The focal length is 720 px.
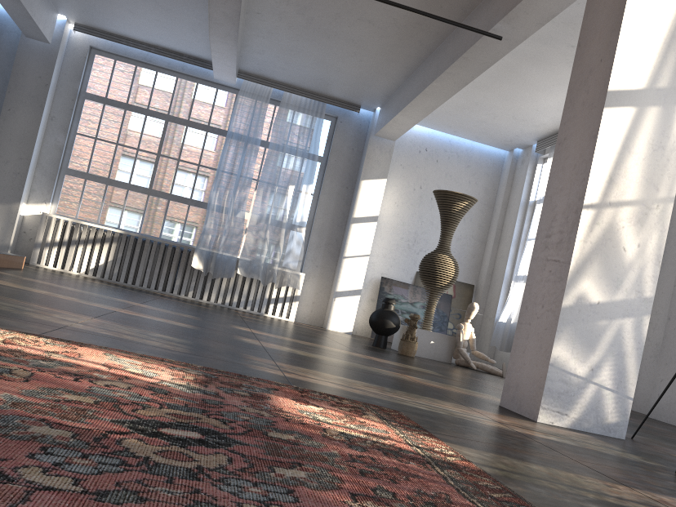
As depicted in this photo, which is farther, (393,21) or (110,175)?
(110,175)

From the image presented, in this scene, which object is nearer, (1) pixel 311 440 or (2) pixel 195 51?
(1) pixel 311 440

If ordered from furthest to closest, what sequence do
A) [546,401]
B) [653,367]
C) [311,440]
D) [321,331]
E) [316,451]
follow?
[321,331] → [653,367] → [546,401] → [311,440] → [316,451]

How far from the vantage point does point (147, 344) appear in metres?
3.68

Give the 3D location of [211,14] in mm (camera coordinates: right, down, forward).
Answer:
(-1509, -2849, 8853)

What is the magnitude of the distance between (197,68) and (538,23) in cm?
732

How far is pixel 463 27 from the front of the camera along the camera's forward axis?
23.3ft

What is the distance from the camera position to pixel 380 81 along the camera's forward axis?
37.0 ft

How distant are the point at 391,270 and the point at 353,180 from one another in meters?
1.78

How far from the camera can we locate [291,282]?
11.9 meters

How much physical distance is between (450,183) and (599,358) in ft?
30.9

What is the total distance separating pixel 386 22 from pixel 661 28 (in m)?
5.10

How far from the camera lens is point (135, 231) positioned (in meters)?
12.4

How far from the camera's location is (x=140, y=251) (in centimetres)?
1215

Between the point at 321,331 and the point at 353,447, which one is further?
the point at 321,331

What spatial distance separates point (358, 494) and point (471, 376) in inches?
243

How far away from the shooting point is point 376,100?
12.3 meters

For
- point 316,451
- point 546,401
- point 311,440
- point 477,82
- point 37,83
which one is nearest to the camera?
point 316,451

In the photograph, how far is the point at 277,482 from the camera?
4.88 feet

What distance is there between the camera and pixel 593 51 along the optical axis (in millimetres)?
4603

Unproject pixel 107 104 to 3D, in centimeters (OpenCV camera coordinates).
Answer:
(-384, -247, 1243)

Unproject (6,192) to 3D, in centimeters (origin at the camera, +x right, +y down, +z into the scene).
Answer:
(-522, -96, 1180)

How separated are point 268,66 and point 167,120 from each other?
202cm
